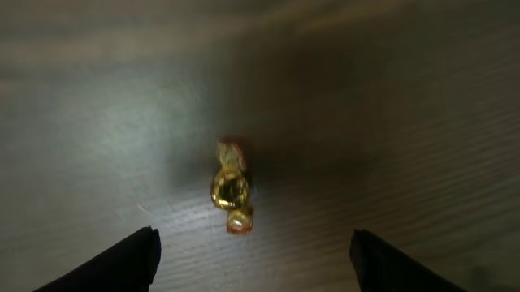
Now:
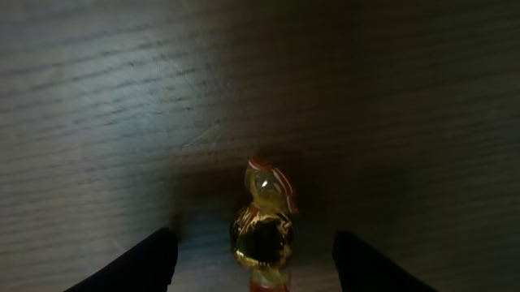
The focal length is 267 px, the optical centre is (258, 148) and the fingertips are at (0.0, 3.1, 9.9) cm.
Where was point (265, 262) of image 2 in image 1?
[231, 203]
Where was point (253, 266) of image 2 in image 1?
[226, 208]
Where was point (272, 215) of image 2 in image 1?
[233, 173]
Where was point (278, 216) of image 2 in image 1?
[237, 173]
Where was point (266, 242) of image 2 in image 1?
[231, 190]
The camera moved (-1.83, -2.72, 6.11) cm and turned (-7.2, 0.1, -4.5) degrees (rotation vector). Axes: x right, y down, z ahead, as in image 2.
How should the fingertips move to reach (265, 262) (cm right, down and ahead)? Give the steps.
Match in image 1: (231, 203)
Lens distortion: small
Corrected for the turn = (231, 203) rotated by (7.2, -0.1, 4.5) degrees = (228, 167)
Parallax in y = 167 - 262 = -95 px
Pixels from centre = 167 - 148 = 19 px
Depth = (focal length * move down - pixels from centre * move ahead) / parallax = (267 * (-2.72) - 19 * 6.11) / (-95) = (-726.24 - 116.09) / (-95) = -842.33 / (-95) = 8.9 cm
Right of the camera = (x - centre x) * depth / focal length = (265 - 258) * 8.9 / 267 = 0.2 cm
Down from the camera = (y - centre y) * depth / focal length = (262 - 148) * 8.9 / 267 = 3.8 cm
From the fingertips = (right, down, depth) - fingertips = (0.2, 3.8, 8.9) - (0.0, 3.1, 9.9) = (0.2, 0.7, -1.0) cm
Would closing now pinch that exact spot? yes
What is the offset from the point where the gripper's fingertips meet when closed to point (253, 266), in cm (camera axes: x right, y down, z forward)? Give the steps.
Match in image 1: (226, 208)
Lens distortion: small
Corrected for the turn = (226, 208) rotated by (7.2, -0.1, 4.5) degrees = (223, 171)
Parallax in y = 171 - 266 = -95 px
Pixels from centre = 171 - 148 = 23 px
Depth = (focal length * move down - pixels from centre * move ahead) / parallax = (267 * (-2.72) - 23 * 6.11) / (-95) = (-726.24 - 140.53) / (-95) = -866.77 / (-95) = 9.1 cm
Right of the camera = (x - centre x) * depth / focal length = (253 - 258) * 9.1 / 267 = -0.2 cm
Down from the camera = (y - centre y) * depth / focal length = (266 - 148) * 9.1 / 267 = 4.0 cm
From the fingertips = (right, down, depth) - fingertips = (-0.2, 4.0, 9.1) - (0.0, 3.1, 9.9) = (-0.2, 0.9, -0.8) cm
Would closing now pinch that exact spot? yes
